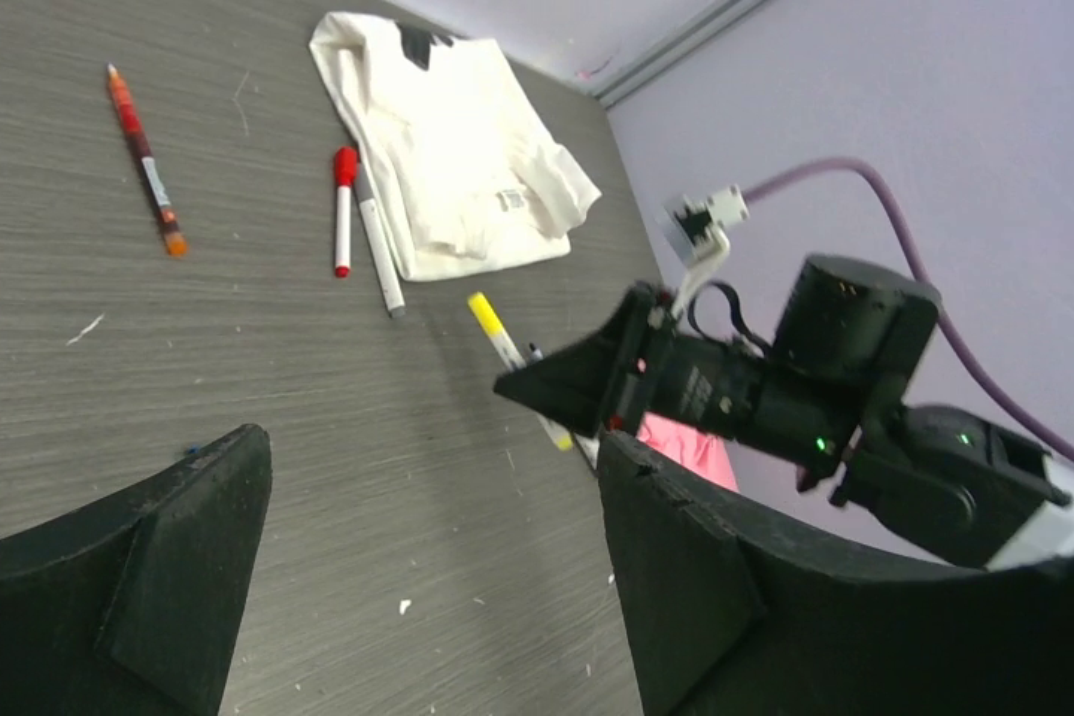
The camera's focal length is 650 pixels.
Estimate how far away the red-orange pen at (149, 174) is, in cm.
38.7
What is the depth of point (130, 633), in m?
0.082
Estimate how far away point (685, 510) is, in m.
0.096
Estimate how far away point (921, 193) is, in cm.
65.3
